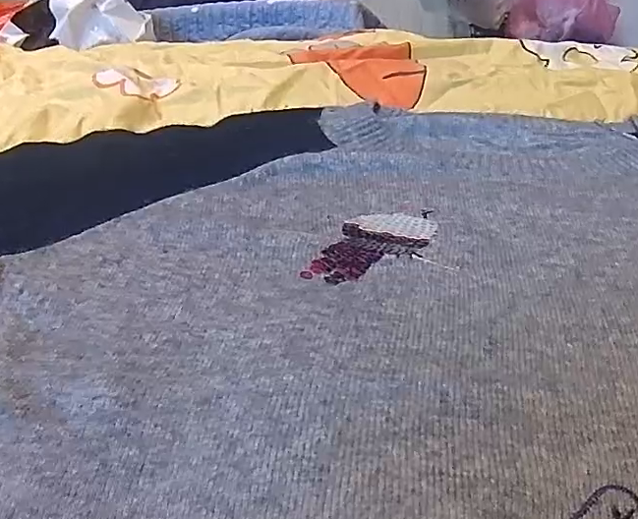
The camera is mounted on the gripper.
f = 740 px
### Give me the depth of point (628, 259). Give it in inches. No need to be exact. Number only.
10

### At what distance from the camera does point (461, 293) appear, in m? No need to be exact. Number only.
0.24

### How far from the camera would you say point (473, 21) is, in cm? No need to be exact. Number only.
180

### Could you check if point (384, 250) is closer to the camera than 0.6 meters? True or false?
True

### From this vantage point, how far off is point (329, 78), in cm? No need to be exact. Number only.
46

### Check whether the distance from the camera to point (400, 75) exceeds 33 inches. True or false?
False

